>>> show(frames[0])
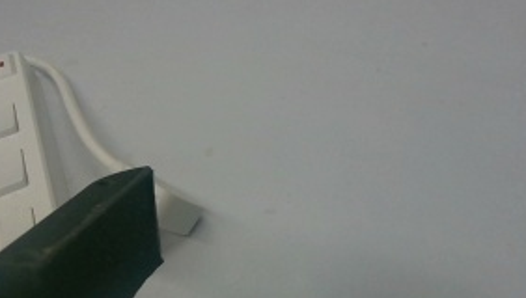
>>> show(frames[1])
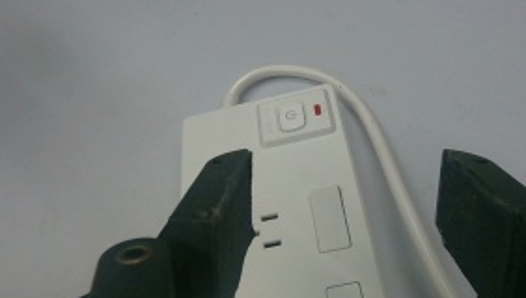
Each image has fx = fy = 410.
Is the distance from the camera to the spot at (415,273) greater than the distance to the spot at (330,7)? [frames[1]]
nope

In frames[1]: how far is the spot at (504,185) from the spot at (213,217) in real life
Around 58 mm.

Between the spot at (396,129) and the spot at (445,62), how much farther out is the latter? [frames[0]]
The spot at (445,62) is 41 mm farther back.

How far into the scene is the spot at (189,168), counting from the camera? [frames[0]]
Close to 242 mm.

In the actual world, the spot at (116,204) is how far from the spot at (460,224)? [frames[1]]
~201 mm

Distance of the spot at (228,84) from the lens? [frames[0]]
Roughly 293 mm from the viewpoint.

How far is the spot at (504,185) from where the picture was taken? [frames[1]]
77 mm or so.

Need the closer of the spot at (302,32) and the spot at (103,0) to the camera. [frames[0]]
The spot at (302,32), it seems.

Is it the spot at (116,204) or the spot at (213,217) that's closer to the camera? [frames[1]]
It's the spot at (213,217).

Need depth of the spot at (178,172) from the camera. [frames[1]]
The depth is 242 mm.

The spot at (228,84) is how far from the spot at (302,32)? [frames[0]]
About 84 mm.

